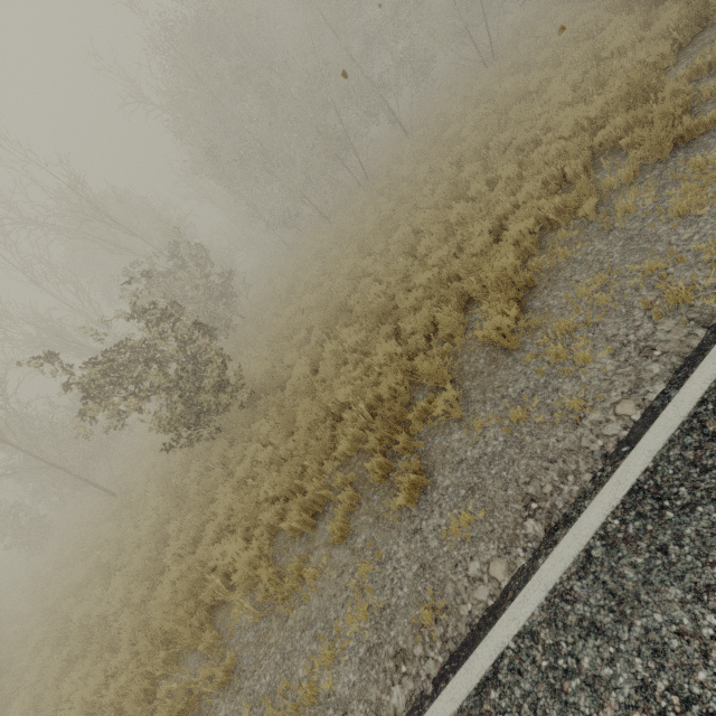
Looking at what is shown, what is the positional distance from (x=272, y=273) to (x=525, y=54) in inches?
675

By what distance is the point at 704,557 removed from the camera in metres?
2.40

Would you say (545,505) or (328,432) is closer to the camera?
(545,505)

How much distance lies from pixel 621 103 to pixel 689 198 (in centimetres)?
346

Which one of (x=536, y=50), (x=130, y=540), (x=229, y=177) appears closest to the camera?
(x=130, y=540)

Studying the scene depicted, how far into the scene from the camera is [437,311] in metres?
7.02

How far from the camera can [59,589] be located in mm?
12031

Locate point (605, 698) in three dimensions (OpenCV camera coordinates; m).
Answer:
(1.60, 2.19, 2.31)

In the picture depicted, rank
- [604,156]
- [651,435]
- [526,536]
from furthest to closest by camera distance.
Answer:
[604,156], [526,536], [651,435]

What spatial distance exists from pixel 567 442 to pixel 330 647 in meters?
3.51

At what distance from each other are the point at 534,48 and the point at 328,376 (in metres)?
14.3

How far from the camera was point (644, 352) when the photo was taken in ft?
12.2

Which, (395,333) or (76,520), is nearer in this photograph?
(395,333)

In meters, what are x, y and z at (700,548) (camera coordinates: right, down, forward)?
(2.33, 1.30, 2.44)

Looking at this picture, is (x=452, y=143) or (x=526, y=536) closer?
(x=526, y=536)

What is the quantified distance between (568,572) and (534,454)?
48.0 inches

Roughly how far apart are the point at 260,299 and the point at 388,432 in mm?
17031

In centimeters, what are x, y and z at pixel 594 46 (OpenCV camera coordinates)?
(651, -857, 985)

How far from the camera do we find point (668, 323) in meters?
3.75

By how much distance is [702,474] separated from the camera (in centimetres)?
268

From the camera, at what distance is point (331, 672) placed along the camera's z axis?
3.91 meters

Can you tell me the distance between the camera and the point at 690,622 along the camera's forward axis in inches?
88.9

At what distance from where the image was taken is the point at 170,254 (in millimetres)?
16391
